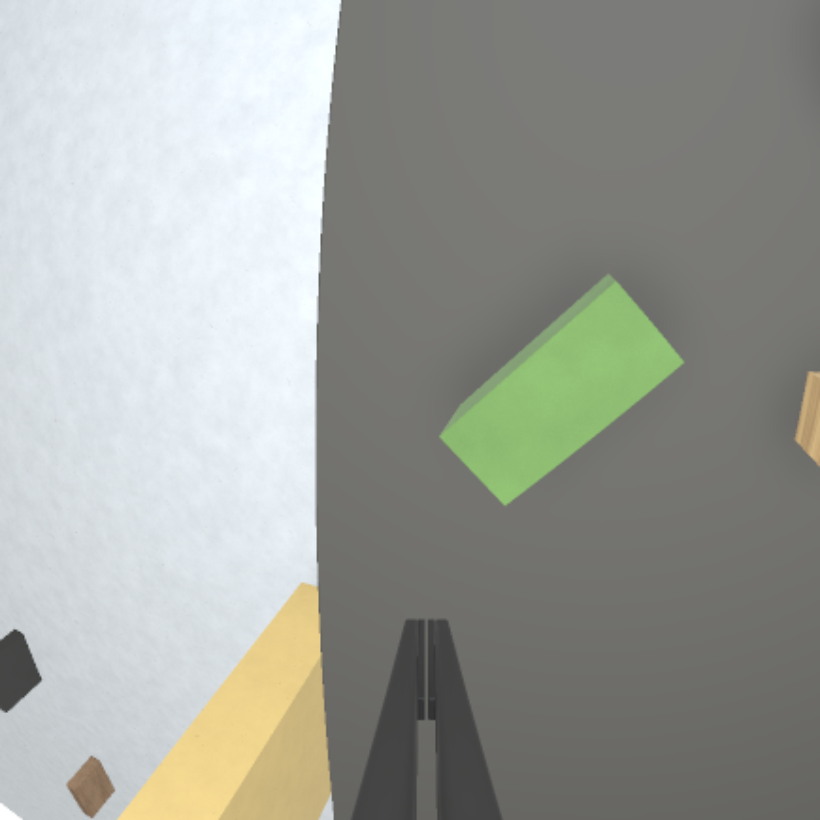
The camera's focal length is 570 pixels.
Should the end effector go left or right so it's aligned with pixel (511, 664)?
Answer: For pixel (511, 664), it's right.
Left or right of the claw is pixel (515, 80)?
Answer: Right, as far as I can tell.
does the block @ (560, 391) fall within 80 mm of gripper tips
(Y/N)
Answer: N
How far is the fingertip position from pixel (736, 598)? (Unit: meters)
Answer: My estimate: 0.300 m.
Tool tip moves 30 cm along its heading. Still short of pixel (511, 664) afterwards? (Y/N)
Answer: N
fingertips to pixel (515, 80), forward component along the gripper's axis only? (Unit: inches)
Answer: I'd say 7.5 in.
